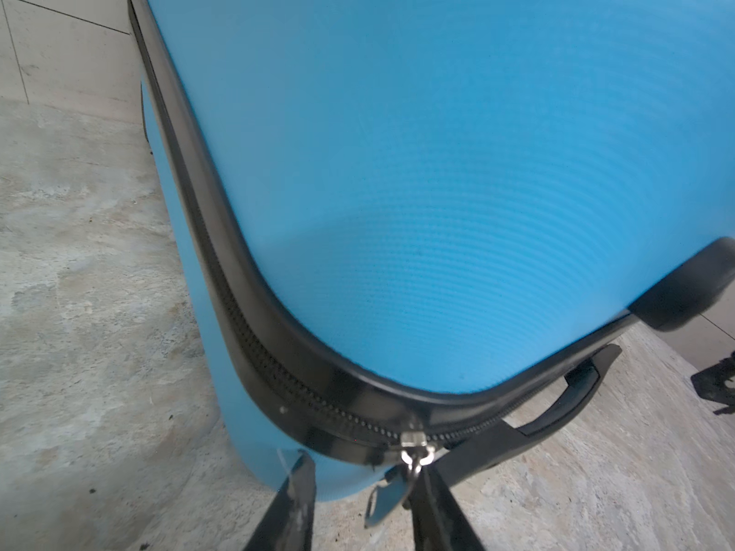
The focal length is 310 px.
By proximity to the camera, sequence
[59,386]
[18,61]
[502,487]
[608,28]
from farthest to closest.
[18,61] → [502,487] → [59,386] → [608,28]

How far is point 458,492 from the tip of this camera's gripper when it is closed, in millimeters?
128

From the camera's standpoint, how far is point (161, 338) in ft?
0.598

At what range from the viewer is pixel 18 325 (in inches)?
6.22

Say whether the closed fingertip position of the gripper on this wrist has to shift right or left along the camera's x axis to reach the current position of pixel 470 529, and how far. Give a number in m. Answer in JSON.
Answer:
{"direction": "right", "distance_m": 0.025}

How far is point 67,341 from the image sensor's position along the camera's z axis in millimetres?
162

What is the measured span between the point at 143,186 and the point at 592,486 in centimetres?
43.3

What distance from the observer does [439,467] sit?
129mm

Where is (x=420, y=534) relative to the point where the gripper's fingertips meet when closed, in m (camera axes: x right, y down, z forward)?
(0.016, 0.002, -0.021)

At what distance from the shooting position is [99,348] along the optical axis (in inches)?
6.51

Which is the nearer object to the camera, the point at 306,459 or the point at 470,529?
the point at 470,529

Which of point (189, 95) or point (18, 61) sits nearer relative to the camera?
point (189, 95)

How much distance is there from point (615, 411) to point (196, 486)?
365 mm

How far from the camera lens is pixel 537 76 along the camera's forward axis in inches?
1.91

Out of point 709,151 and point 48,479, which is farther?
point 48,479

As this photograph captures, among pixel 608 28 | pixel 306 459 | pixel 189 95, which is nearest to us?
pixel 608 28

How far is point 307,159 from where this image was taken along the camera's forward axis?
0.211 ft

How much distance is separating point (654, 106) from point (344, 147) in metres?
0.051

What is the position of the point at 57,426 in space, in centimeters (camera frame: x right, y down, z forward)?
(-14.2, 6.4, 13.4)

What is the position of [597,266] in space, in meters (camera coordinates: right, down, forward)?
(0.048, -0.002, 0.066)

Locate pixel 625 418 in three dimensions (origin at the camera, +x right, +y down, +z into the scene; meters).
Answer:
(0.252, 0.131, 0.302)

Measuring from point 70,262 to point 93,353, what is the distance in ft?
0.239

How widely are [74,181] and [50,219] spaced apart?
0.052m

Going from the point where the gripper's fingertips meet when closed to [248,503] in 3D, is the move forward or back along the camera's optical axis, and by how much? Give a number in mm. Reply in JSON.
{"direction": "forward", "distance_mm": 48}

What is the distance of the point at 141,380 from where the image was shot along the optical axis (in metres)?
0.161

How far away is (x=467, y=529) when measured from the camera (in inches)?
2.47

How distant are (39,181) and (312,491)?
0.312 m
